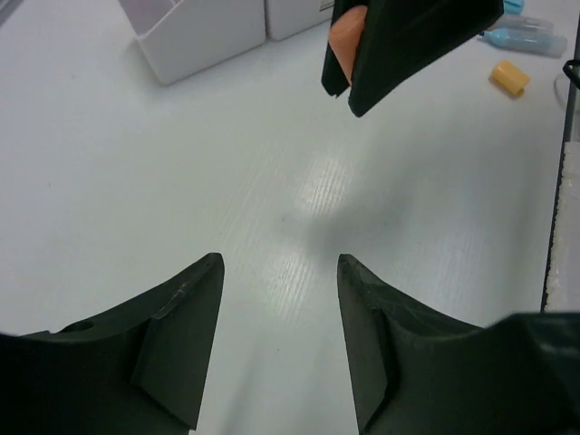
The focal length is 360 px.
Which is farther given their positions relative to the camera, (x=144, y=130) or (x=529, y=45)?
(x=529, y=45)

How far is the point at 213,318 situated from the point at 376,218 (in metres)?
0.261

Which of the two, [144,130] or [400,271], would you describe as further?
[144,130]

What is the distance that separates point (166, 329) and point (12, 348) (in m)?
0.044

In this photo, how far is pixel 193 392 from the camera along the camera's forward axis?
0.354 ft

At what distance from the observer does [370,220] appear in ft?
1.185

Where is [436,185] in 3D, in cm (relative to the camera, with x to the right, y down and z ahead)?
(15.3, -3.9, 37.5)

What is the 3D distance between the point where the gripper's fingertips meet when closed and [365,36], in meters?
0.107

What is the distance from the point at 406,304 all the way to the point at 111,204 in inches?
13.87

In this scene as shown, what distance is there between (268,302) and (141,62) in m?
0.329

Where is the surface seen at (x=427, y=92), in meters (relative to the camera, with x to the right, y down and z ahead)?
(0.159, -0.152, 0.415)

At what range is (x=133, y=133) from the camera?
0.394 metres

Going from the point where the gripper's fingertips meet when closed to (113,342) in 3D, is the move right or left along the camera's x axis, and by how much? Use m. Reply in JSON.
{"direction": "left", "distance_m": 0.026}

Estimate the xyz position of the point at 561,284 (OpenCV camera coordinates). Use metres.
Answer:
(0.258, 0.060, 0.336)

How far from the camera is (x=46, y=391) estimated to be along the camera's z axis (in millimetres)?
50

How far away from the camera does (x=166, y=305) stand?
0.296ft

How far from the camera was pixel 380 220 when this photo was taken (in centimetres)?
36.1

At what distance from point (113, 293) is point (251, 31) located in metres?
0.324

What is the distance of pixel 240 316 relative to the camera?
0.329 metres

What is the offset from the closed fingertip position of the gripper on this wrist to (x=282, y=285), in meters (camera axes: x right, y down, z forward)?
(-0.004, 0.044, 0.190)

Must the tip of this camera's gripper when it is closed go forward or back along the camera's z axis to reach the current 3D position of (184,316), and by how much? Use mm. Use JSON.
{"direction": "back", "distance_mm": 50}

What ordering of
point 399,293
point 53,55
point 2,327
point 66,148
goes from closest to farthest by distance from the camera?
point 399,293 < point 2,327 < point 66,148 < point 53,55

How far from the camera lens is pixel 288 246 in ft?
1.155

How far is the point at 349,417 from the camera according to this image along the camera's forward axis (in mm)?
302

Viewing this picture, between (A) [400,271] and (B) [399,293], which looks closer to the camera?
(B) [399,293]

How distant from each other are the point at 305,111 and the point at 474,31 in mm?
254

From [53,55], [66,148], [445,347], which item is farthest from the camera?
[53,55]
